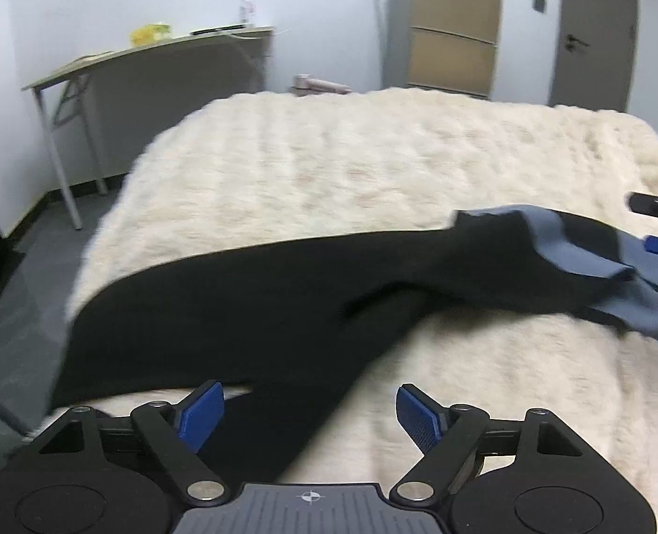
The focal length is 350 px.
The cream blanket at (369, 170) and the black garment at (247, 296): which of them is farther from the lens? The cream blanket.
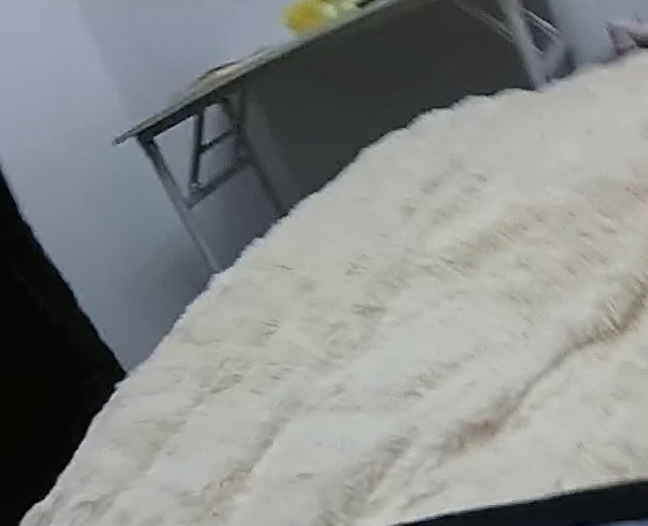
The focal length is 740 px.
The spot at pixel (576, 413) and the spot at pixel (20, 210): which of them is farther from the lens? The spot at pixel (20, 210).
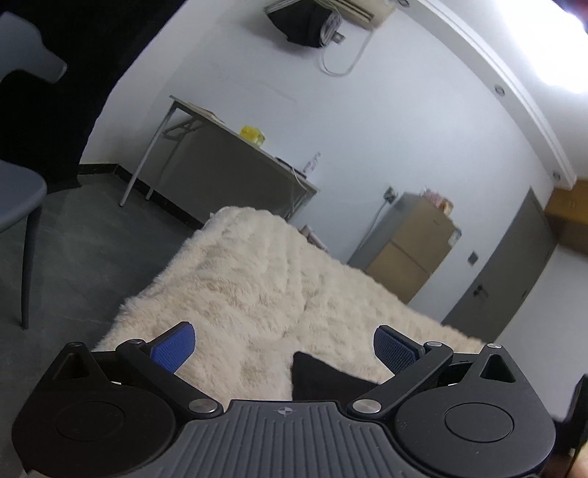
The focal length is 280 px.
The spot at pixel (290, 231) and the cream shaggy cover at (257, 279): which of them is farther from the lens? The spot at pixel (290, 231).
